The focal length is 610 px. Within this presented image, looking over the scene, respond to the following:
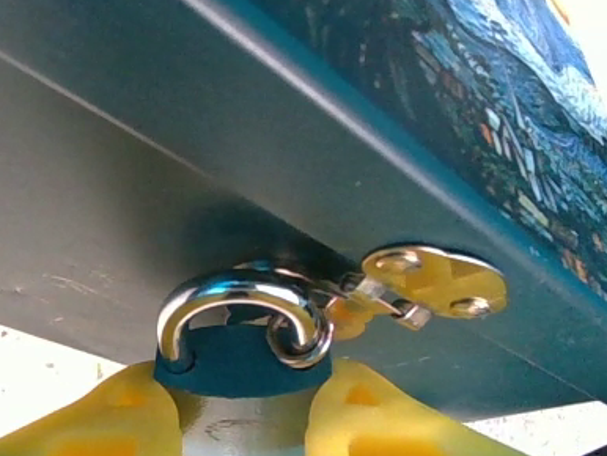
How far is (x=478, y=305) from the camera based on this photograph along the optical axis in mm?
79

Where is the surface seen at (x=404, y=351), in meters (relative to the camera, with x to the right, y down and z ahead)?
(0.017, 0.021, 0.111)

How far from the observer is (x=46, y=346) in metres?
0.15

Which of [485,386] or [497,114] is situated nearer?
[497,114]

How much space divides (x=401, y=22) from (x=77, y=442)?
6.1 cm

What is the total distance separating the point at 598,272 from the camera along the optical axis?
3.63 inches

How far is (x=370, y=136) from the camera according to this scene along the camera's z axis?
5.7 centimetres

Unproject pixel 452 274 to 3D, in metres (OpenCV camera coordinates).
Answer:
(0.017, 0.005, 0.075)

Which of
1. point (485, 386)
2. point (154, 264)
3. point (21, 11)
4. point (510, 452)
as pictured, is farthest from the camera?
point (485, 386)

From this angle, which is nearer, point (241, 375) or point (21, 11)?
point (21, 11)

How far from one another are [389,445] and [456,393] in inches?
2.39

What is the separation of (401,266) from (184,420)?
1.25 inches

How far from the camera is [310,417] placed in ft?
0.25

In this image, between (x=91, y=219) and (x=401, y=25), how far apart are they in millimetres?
47

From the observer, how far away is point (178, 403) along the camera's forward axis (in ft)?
0.26

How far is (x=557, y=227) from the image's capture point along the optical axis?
8.6 cm

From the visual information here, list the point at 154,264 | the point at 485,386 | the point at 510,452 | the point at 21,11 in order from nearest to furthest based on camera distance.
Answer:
the point at 21,11 → the point at 510,452 → the point at 154,264 → the point at 485,386

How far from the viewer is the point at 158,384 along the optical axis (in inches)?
3.32

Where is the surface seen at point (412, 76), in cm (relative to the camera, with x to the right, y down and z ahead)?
(1.2, -1.6, 6.6)

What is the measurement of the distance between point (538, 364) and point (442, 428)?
0.103 ft

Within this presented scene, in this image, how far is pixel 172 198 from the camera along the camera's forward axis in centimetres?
7.6

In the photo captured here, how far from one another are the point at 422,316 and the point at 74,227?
4.9cm

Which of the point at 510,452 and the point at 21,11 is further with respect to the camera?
the point at 510,452
